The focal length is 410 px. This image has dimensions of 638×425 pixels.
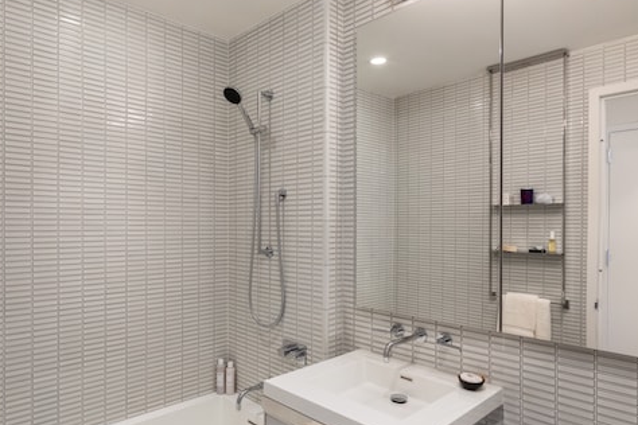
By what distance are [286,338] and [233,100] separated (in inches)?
47.8

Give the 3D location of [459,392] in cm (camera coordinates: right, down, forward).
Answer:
(48, 62, 146)

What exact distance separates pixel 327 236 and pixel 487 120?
0.78 metres

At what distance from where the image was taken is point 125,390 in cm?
194

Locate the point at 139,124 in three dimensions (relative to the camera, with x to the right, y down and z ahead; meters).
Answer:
(-0.90, -0.44, 2.01)

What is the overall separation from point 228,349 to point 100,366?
721 mm

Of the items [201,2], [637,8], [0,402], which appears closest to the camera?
[637,8]

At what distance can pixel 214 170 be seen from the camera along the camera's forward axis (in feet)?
7.67

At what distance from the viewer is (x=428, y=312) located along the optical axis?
172cm

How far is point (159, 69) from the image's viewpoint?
82.8 inches

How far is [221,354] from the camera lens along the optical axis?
2347 millimetres

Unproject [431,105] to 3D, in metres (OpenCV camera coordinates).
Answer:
(0.45, -0.44, 1.76)

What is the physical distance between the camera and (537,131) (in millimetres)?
1473

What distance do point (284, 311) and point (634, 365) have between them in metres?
1.33

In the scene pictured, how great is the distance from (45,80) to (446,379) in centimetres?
206

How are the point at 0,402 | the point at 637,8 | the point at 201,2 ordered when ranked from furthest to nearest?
the point at 201,2, the point at 0,402, the point at 637,8

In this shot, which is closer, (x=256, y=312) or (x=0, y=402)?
(x=0, y=402)

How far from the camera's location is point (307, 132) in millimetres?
1965

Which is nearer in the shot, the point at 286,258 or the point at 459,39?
the point at 459,39

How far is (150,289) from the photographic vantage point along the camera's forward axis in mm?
2032

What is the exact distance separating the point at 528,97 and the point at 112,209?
178 centimetres

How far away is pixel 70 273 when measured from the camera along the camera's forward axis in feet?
5.80
